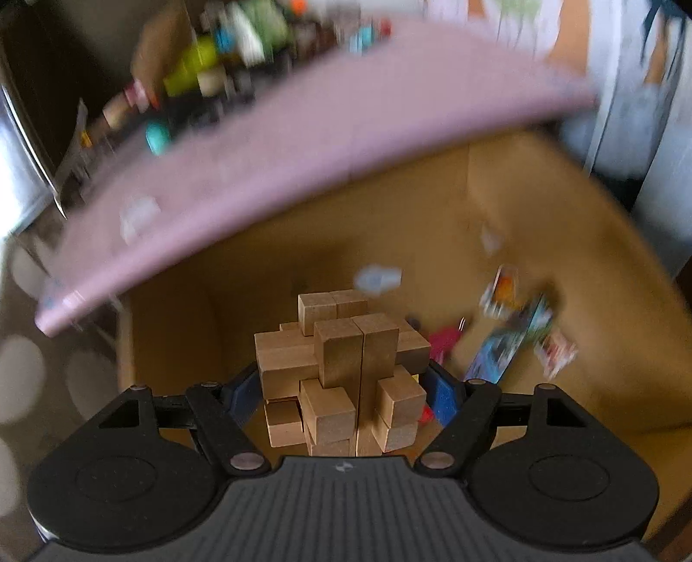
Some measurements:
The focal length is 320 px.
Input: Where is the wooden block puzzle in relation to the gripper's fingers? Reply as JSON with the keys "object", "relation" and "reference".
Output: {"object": "wooden block puzzle", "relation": "between", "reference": "gripper's fingers"}
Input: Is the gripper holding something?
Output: Yes, the gripper is holding something between its fingers.
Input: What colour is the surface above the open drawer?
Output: The surface above the drawer is pink.
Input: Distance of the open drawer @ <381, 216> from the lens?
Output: About 346 millimetres
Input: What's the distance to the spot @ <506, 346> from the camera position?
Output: About 221 millimetres
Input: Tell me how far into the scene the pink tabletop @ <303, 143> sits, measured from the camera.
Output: About 169 millimetres
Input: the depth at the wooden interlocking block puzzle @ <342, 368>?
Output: About 106 millimetres
